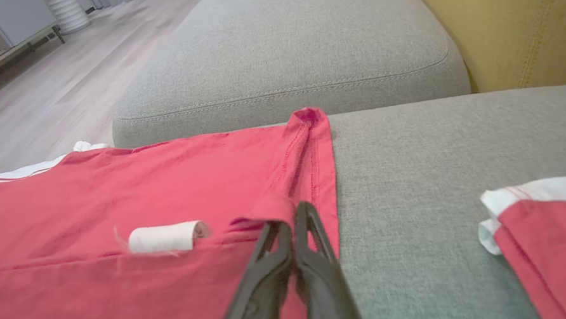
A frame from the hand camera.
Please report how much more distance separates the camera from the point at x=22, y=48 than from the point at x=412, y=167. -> approx. 2.02 metres
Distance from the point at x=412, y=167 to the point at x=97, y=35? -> approx. 2.87 metres
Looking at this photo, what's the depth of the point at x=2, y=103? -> approx. 1.80 metres
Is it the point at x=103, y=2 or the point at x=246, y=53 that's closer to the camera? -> the point at x=246, y=53
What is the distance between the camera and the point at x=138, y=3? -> approx. 3.10 metres
